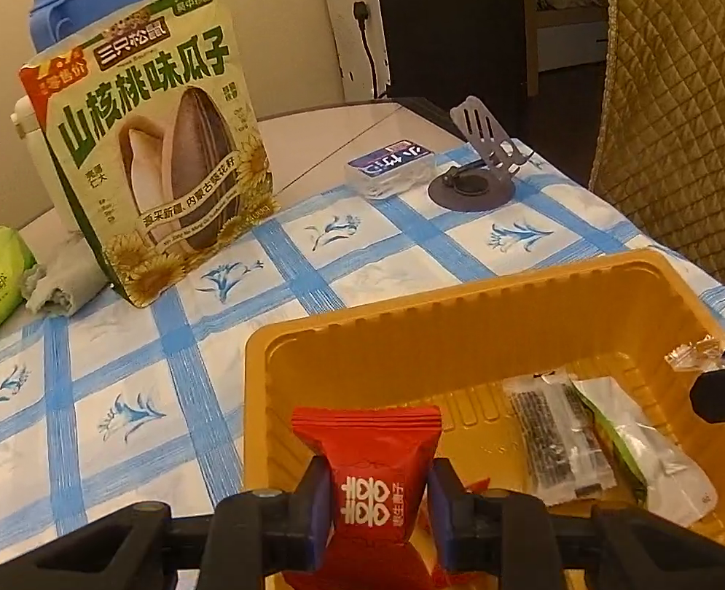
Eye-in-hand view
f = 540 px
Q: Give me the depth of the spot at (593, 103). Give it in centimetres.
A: 258.6 centimetres
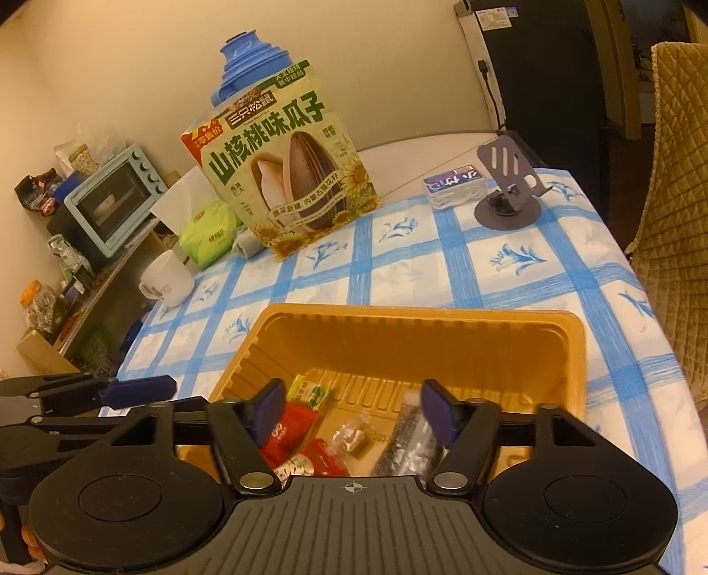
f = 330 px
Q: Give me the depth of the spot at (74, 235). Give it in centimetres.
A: 86.3 centimetres
